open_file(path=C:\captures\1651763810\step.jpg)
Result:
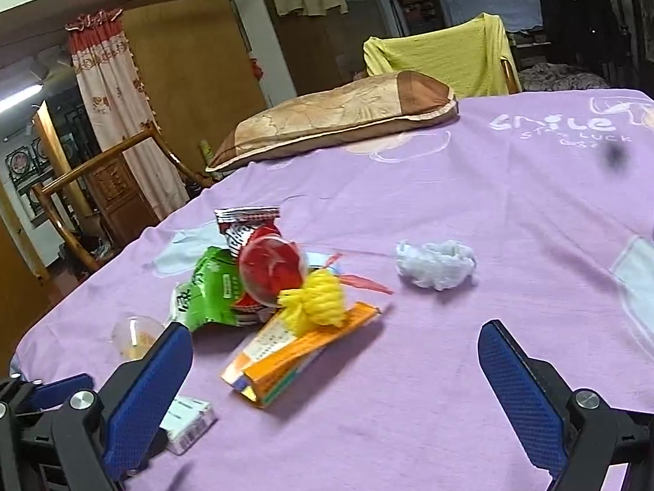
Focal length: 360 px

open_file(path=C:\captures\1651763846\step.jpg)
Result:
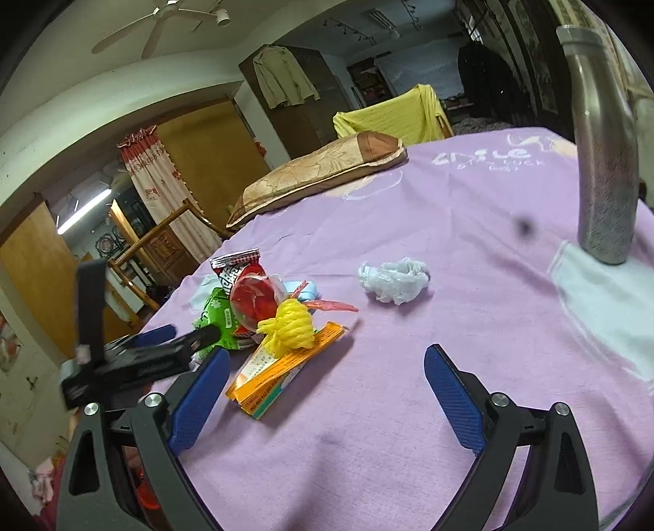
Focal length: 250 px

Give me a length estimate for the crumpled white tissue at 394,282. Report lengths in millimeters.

63

